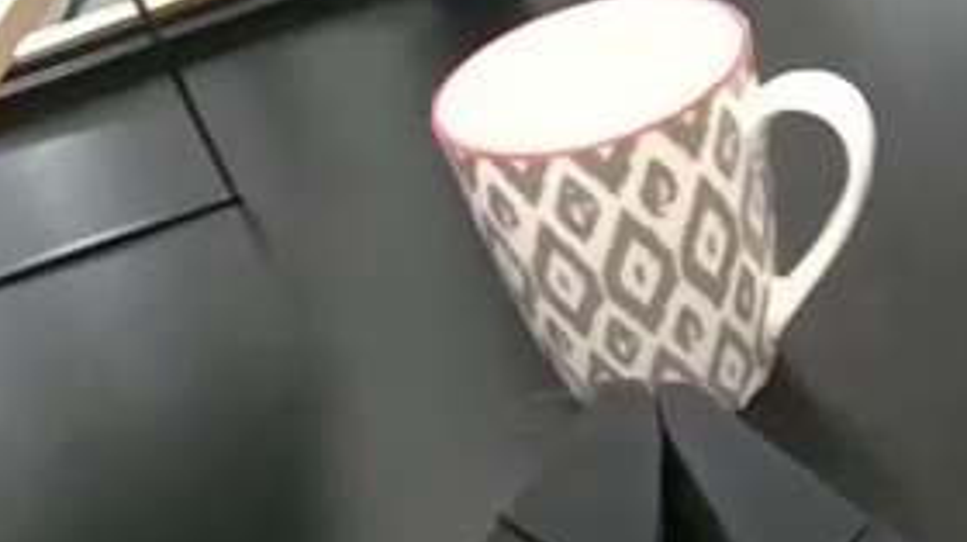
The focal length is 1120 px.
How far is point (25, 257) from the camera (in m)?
0.544
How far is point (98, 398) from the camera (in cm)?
42.6
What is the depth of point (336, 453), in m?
0.356
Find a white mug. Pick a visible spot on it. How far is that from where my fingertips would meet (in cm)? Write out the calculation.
Where the fingertips would meet: at (654, 442), depth ≈ 11.0 cm
White mug: at (626, 236), depth ≈ 27.2 cm
Forward = object depth - fingertip depth = 27.2 - 11.0 = 16.2 cm
Right of the fingertips ≈ 0.8 cm
Down from the fingertips ≈ -2.2 cm
Straight-line distance = √(forward² + right² + down²) = √(16.2² + 0.8² + (-2.2)²) = 16.4 cm
